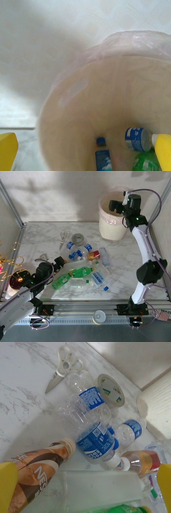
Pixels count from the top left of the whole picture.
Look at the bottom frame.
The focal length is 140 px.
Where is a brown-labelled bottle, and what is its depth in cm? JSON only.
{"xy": [36, 473], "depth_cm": 16.1}
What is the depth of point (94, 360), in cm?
47.7
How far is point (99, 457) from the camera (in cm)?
25.5
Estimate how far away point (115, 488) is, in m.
0.23
